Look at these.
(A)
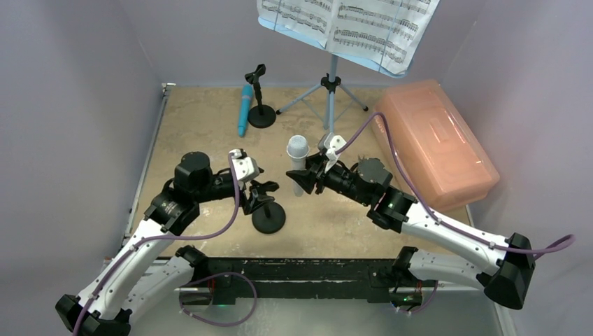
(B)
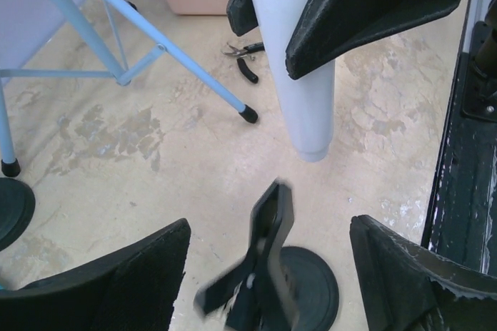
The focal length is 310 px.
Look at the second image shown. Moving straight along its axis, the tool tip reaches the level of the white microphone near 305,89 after 1.8 inches.
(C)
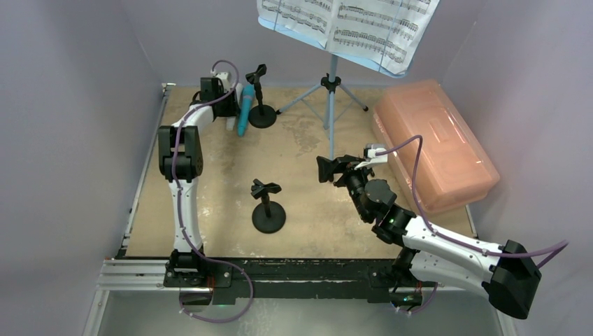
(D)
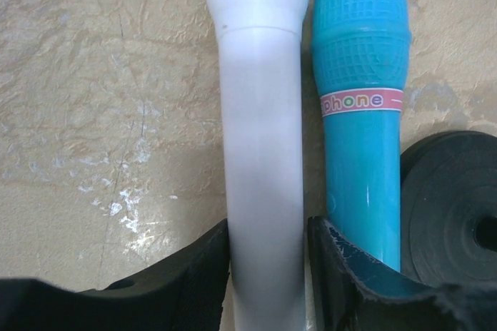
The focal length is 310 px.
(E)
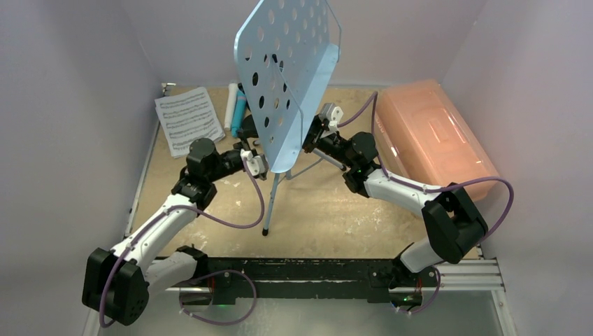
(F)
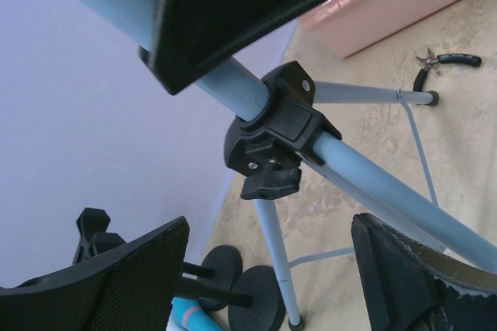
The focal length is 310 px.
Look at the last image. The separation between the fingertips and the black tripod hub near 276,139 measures 1.7 inches.
